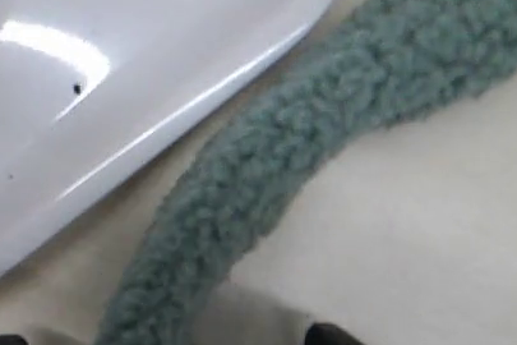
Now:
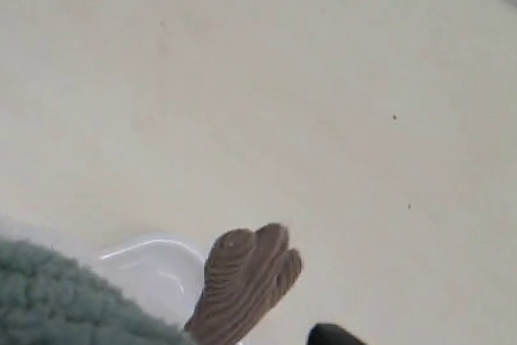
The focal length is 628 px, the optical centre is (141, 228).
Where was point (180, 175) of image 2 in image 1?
out of view
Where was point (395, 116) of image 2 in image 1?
out of view
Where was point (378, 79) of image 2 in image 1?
out of view
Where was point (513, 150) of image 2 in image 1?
out of view
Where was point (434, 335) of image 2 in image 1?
out of view
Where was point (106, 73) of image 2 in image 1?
out of view
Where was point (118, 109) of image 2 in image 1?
out of view
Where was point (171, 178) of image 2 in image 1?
out of view
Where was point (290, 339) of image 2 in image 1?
out of view
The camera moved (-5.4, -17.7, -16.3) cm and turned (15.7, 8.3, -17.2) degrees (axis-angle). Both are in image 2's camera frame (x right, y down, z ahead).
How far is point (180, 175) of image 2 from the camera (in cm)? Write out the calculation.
Same point in image 1: out of view, so can't triangulate
Estimated depth ≈ 34.0 cm
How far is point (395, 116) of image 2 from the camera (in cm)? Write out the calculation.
Same point in image 1: out of view, so can't triangulate
Estimated depth ≈ 36.4 cm
